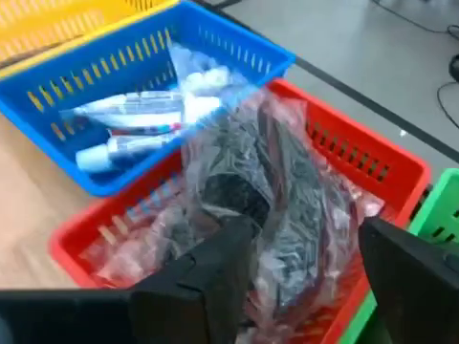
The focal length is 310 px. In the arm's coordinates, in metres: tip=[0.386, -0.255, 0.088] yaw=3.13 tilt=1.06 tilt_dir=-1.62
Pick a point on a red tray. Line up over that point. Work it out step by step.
Red tray: pixel (368, 163)
Going straight down, the gripper lands at: (295, 261)
Error right in the image: about 0.046 m
Error up in the image: about 0.065 m
Image right, in the arm's axes = (cos(yaw), sin(yaw)) = (cos(3.13), sin(3.13)) = (-1.000, 0.012)
Image up, in the arm's axes = (-sin(yaw), cos(yaw)) = (-0.012, -1.000)
Move = error right * image right + error up * image up = 0.046 * (-1.000, 0.012) + 0.065 * (-0.012, -1.000) = (-0.047, -0.064) m
Goal = tip + move = (0.386, -0.255) + (-0.047, -0.064) = (0.339, -0.319) m
Length of the move = sqrt((-0.047)^2 + (-0.064)^2) = 0.079 m
Lined up before moving (within 0.02 m)? 0.079 >= 0.02, so no
